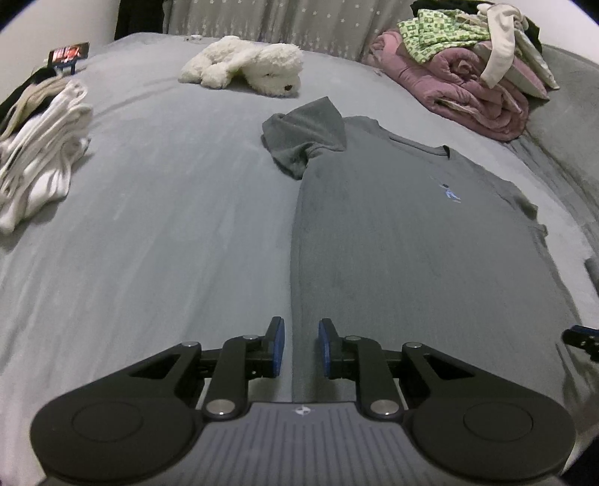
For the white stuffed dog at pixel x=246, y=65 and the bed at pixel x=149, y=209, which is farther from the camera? white stuffed dog
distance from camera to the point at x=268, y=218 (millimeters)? 256
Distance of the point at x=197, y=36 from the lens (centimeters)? 103.0
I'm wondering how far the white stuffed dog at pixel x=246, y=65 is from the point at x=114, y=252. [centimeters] 45.9
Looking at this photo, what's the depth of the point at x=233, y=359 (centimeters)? 8.6
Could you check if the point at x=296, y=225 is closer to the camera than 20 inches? Yes.
